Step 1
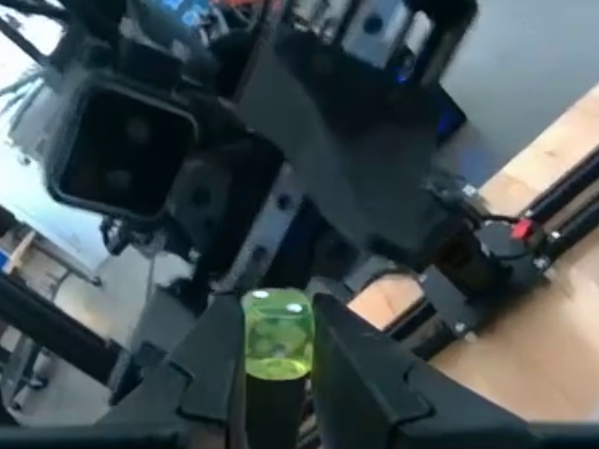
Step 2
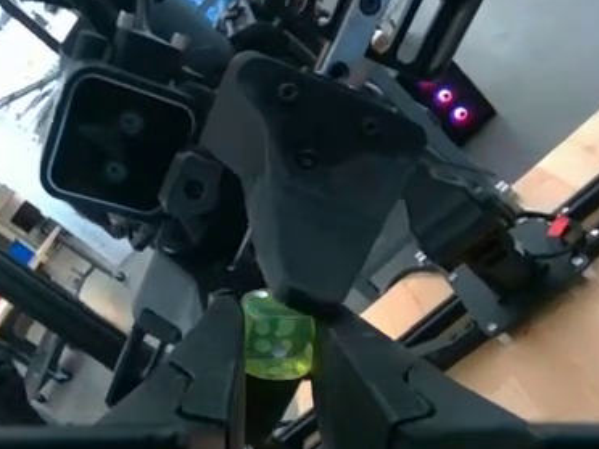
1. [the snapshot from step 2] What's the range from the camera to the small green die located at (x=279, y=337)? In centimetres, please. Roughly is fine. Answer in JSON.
{"estimate_cm": 11}
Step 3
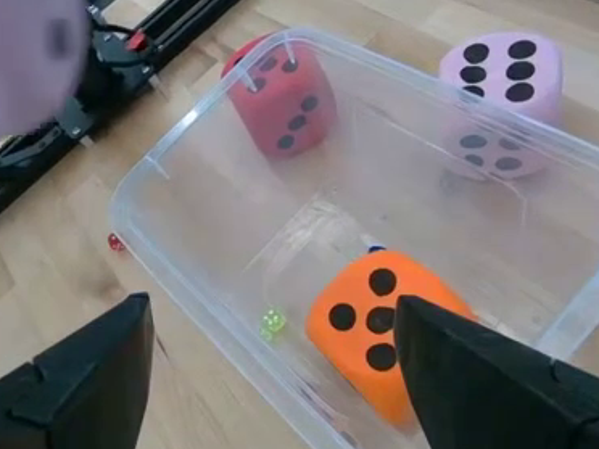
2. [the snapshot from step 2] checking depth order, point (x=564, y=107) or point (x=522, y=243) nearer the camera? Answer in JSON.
{"estimate": "point (x=522, y=243)"}
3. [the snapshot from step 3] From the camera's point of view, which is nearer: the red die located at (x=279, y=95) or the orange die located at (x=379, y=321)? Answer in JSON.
{"estimate": "orange die"}
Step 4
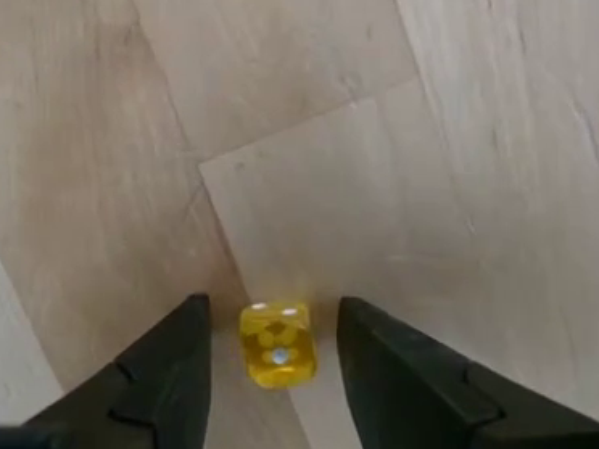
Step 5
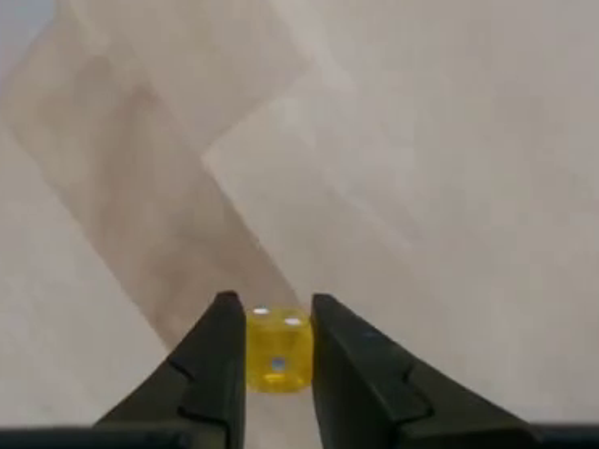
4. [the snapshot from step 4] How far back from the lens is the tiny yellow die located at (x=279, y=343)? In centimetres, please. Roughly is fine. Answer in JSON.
{"estimate_cm": 10}
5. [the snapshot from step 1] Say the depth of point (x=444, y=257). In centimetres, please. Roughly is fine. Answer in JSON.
{"estimate_cm": 60}
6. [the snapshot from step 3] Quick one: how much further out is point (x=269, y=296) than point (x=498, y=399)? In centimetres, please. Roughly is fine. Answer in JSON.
{"estimate_cm": 36}
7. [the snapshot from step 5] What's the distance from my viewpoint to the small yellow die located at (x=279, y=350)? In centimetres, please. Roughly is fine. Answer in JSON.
{"estimate_cm": 10}
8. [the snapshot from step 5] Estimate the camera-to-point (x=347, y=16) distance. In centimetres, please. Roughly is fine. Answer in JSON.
{"estimate_cm": 17}
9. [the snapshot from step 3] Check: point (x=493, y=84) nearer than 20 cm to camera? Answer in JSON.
{"estimate": false}
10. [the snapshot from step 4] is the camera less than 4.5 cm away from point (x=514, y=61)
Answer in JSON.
{"estimate": false}
